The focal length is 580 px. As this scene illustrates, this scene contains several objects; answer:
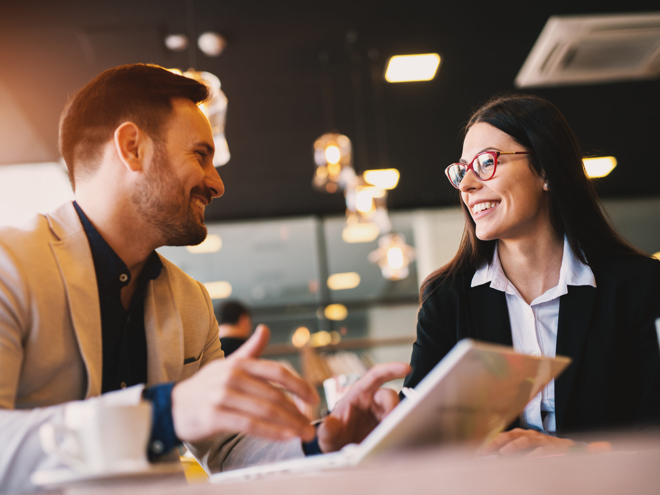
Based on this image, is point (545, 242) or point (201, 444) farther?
point (545, 242)

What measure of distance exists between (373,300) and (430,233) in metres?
1.14

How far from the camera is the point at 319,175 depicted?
3.93 m

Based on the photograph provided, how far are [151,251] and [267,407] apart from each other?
0.79 metres

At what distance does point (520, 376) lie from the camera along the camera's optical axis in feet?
2.47

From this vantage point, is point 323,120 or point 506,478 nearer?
point 506,478

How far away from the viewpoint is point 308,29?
3.76 meters

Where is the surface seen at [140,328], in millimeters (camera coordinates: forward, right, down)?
(1317, -428, 184)

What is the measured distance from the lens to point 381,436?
66 centimetres

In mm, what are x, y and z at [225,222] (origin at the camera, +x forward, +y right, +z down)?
(7130, -1280, -310)

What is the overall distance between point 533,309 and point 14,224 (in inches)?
51.0

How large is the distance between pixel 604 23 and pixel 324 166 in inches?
71.4

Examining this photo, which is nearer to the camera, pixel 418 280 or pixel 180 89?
pixel 180 89

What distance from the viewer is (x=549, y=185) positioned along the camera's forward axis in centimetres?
169

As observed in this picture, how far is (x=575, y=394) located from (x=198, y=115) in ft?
3.88

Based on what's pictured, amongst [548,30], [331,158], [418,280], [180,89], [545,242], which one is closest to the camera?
[180,89]

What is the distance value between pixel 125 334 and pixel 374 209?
3.03 m

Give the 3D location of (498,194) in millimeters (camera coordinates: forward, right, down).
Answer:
(1692, 496, -156)

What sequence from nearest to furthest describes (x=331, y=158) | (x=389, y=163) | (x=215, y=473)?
(x=215, y=473) → (x=331, y=158) → (x=389, y=163)

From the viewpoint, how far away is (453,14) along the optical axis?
3.64m

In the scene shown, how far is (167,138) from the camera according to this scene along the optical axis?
139 centimetres

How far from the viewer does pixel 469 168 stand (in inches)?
68.6

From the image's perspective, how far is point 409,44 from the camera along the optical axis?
3998 mm
